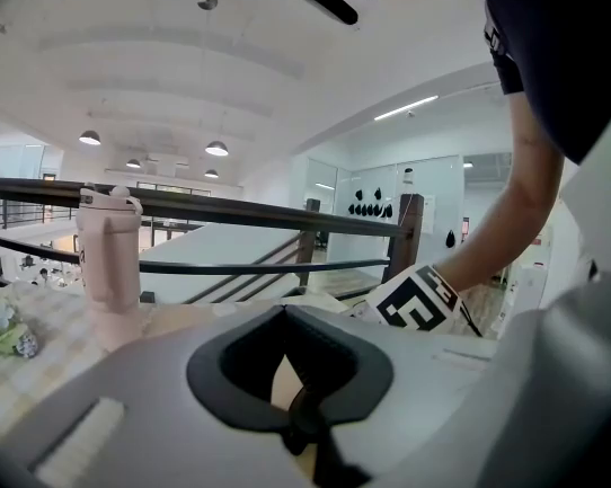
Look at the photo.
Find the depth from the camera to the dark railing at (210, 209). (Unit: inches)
17.6in, roughly.
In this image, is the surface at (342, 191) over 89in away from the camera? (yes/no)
Yes.
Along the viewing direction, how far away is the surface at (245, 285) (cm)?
Roughly 205.4cm.
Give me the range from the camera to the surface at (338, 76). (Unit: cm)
Approximately 160.9cm.
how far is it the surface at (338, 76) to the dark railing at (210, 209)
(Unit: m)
It's about 2.509m.
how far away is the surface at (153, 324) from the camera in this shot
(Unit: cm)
Estimated at 26.1cm.
